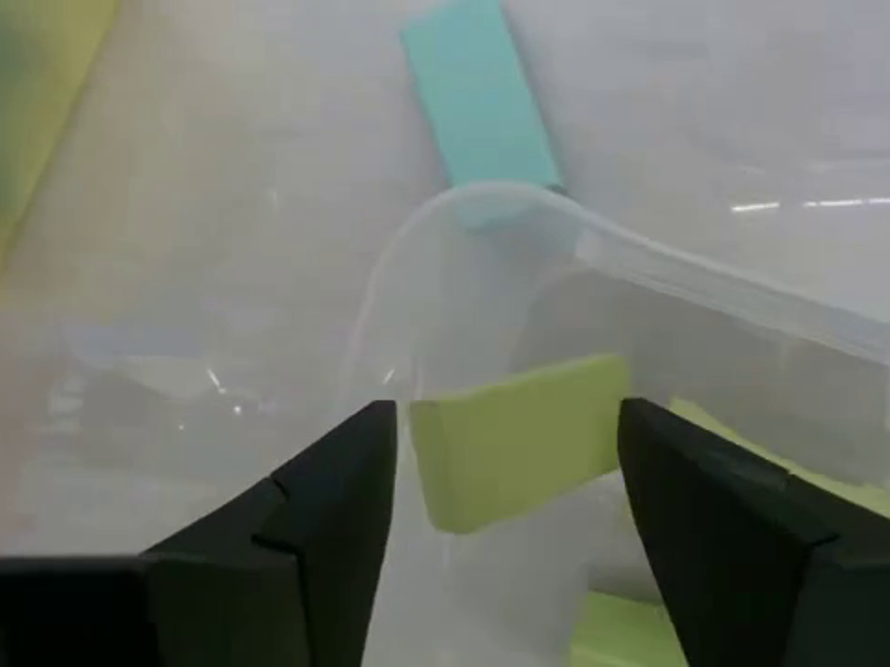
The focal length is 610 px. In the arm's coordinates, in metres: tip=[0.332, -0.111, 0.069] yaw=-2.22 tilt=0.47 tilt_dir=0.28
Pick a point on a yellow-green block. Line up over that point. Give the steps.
Yellow-green block: at (518, 441)
Where the gripper would land: (525, 432)
Gap right in the image ≈ -0.002 m
Gap up in the image ≈ -0.002 m
Image right, in the arm's axes = (cos(yaw), sin(yaw)) = (cos(-2.22), sin(-2.22)) = (-0.605, -0.797)
Image up, in the arm's axes = (-sin(yaw), cos(yaw)) = (0.797, -0.605)
Move = gap right × image right + gap up × image up = -0.002 × (-0.605, -0.797) + (-0.002) × (0.797, -0.605) = (0.000, 0.003) m
Goal = tip + move = (0.332, -0.111) + (0.000, 0.003) = (0.332, -0.108) m
Distance to move = √(0.000² + 0.003²) = 0.003 m
Lined up before the move (within 0.02 m)? 0.003 < 0.02, so yes
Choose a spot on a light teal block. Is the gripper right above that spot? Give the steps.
Light teal block: at (479, 91)
Where the gripper would land: (525, 432)
Gap right in the image ≈ -0.033 m
Gap up in the image ≈ 0.082 m
Image right, in the arm's axes = (cos(yaw), sin(yaw)) = (cos(-2.22), sin(-2.22)) = (-0.605, -0.797)
Image up, in the arm's axes = (-sin(yaw), cos(yaw)) = (0.797, -0.605)
Move = gap right × image right + gap up × image up = -0.033 × (-0.605, -0.797) + 0.082 × (0.797, -0.605) = (0.085, -0.023) m
Goal = tip + move = (0.332, -0.111) + (0.085, -0.023) = (0.417, -0.134) m
Distance to move = √(0.085² + (-0.023)²) = 0.088 m
Lined up (within 0.02 m)? 0.088 ≥ 0.02, so no
